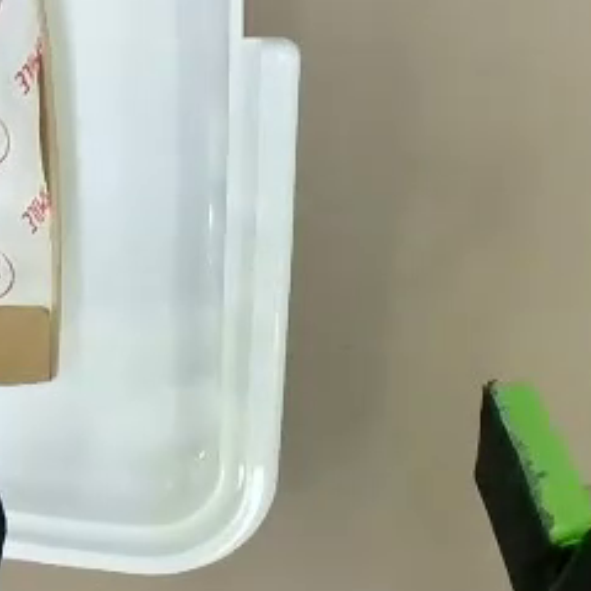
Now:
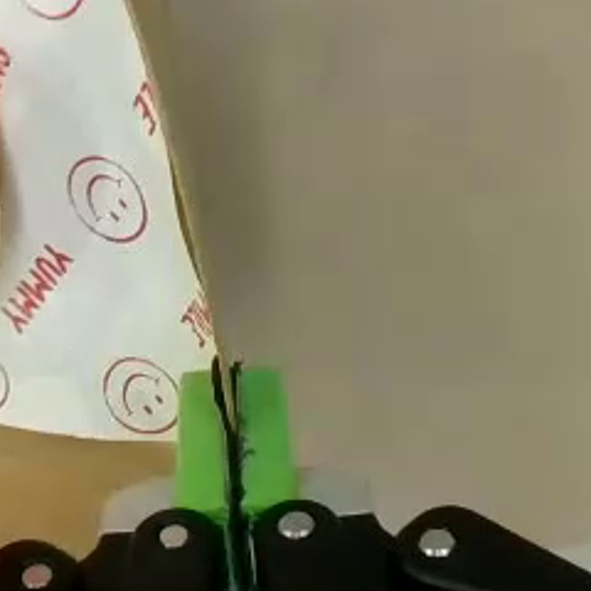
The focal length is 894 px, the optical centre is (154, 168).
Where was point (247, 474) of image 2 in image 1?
on the gripper
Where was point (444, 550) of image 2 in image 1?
on the gripper
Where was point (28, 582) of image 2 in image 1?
on the gripper
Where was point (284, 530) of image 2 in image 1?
on the gripper
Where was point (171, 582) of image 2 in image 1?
on the gripper
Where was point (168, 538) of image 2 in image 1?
on the gripper
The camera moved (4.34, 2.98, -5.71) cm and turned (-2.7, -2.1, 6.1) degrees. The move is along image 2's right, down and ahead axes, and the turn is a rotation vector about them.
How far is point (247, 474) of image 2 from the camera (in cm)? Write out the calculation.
In image 1: it moves with the camera, so can't triangulate
Estimated depth ≈ 12.7 cm
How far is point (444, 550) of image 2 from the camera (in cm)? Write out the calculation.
In image 1: it moves with the camera, so can't triangulate
Estimated depth ≈ 10.0 cm
